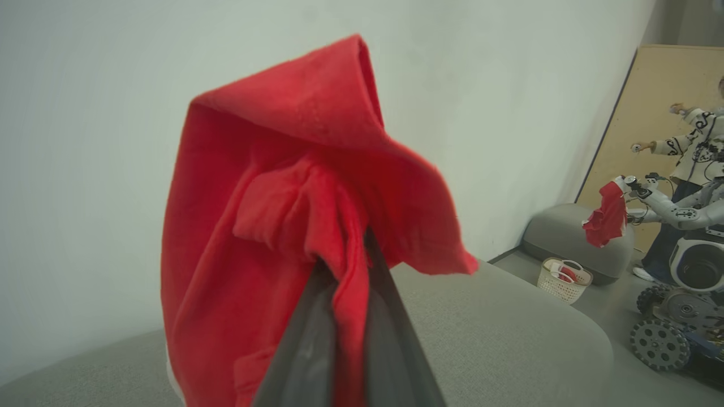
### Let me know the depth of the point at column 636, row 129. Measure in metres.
1.709 metres.

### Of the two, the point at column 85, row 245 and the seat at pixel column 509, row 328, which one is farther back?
The seat at pixel column 509, row 328.

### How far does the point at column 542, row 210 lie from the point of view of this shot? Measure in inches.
61.7 inches.

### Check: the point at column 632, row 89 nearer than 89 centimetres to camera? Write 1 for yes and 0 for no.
0

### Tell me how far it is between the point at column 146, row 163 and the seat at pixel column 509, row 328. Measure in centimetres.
64.9 centimetres.

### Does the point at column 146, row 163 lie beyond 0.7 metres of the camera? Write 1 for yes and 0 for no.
0

